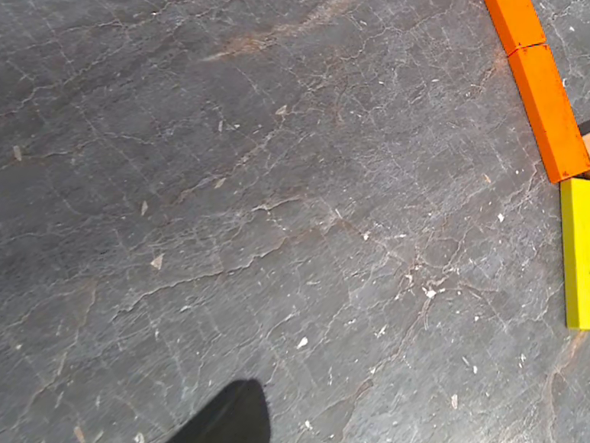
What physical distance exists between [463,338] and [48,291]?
194 millimetres

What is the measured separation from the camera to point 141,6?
0.287m

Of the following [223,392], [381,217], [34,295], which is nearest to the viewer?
[223,392]

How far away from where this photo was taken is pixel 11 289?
0.867 feet

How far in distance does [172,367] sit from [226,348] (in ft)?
0.071

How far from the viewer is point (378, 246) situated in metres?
0.289

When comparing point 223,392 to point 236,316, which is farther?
point 236,316

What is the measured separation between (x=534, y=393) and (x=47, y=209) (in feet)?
0.851

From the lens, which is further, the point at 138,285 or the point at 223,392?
the point at 138,285

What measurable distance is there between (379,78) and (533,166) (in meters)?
0.117

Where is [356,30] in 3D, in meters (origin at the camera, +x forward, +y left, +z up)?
(0.305, -0.035, 0.108)

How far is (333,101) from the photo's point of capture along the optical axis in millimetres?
297

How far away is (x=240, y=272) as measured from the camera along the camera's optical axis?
0.911 ft

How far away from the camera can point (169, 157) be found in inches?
11.01

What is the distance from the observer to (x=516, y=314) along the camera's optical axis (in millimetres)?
297

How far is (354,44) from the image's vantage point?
11.95 inches

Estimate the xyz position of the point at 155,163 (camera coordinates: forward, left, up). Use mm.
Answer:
(279, 62, 28)

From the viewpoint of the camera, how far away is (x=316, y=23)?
0.990ft

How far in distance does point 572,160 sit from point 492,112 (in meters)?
0.062

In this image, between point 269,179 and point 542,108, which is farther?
point 542,108

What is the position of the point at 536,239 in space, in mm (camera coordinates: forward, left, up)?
(306, -151, -14)

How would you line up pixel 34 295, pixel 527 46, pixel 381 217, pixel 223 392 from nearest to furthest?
1. pixel 223 392
2. pixel 34 295
3. pixel 381 217
4. pixel 527 46

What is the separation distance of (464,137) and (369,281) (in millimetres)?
102
